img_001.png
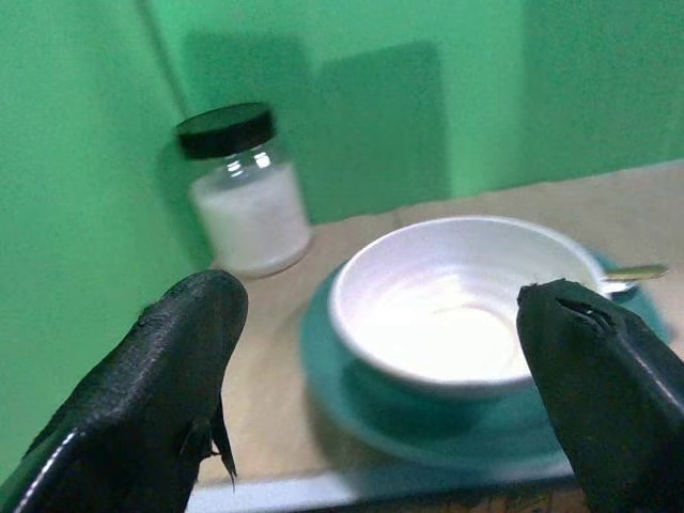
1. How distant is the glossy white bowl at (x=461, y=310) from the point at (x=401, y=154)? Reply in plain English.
About 8.9 inches, straight-line.
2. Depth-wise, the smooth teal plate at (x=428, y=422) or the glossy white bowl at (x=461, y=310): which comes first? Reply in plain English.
Closer: the smooth teal plate
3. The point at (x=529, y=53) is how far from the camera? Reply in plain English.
It's 17.1 inches away.
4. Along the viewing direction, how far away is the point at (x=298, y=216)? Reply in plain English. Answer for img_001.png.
I'd estimate 18.2 inches.
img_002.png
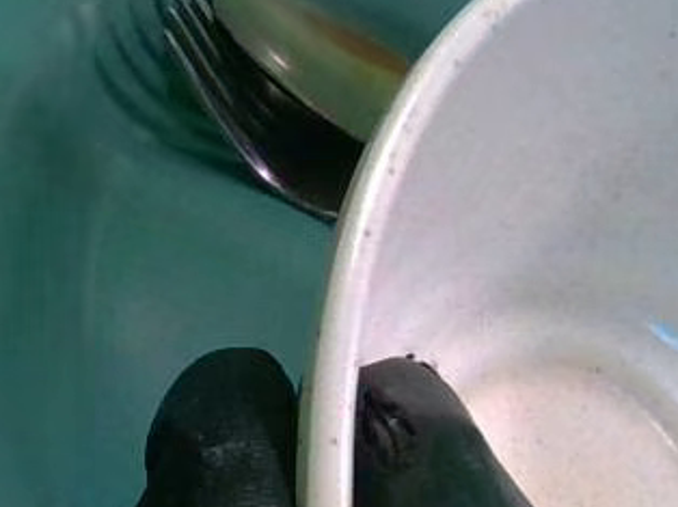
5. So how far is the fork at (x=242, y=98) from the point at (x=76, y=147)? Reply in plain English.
Around 1.4 inches.
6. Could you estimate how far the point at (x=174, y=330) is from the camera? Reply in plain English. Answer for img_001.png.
About 2.8 inches from the camera.
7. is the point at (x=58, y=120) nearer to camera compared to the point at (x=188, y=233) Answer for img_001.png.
yes
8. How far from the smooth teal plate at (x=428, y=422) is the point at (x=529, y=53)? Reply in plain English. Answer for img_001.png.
~15.0 inches
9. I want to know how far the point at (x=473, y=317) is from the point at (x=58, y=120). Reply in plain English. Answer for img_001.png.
13.2 inches or so.
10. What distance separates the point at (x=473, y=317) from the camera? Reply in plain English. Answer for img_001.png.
I'd estimate 12.5 inches.
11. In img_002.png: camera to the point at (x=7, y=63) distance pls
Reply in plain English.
It's about 5.2 inches away.
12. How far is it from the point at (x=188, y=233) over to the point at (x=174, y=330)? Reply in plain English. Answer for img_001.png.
They're about 15.8 inches apart.
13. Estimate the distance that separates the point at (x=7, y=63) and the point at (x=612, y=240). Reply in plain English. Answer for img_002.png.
The distance is about 3.9 inches.
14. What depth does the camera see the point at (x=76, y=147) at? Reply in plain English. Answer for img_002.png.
I'd estimate 5.5 inches.
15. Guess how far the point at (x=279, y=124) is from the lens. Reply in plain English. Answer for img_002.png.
6.4 inches or so.
